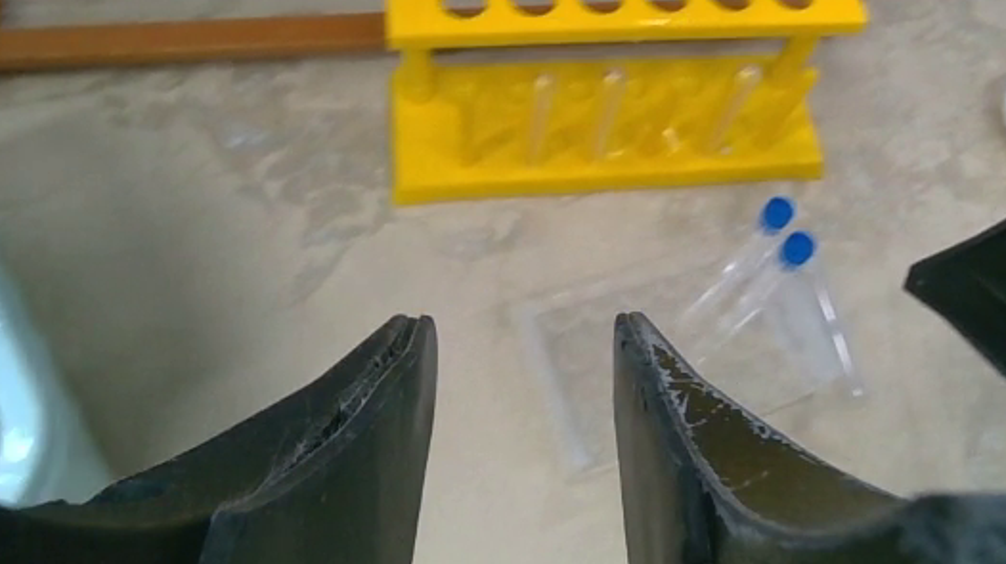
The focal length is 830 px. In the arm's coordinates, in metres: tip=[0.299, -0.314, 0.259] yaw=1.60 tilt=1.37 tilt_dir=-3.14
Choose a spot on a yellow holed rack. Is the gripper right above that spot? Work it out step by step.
Yellow holed rack: at (509, 127)
Spot straight below the gripper: (475, 526)
Gap right in the image ≈ 0.005 m
Gap up in the image ≈ 0.186 m
Image right, in the arm's axes = (cos(yaw), sin(yaw)) = (cos(1.60), sin(1.60)) = (-0.029, 1.000)
Image up, in the arm's axes = (-sin(yaw), cos(yaw)) = (-1.000, -0.029)
Move = gap right × image right + gap up × image up = 0.005 × (-0.029, 1.000) + 0.186 × (-1.000, -0.029) = (-0.186, 0.000) m
Goal = tip + move = (0.299, -0.314) + (-0.186, 0.000) = (0.113, -0.314) m
Length of the move = √((-0.186)² + 0.000²) = 0.186 m
Lined up (within 0.02 m)? 0.186 ≥ 0.02, so no
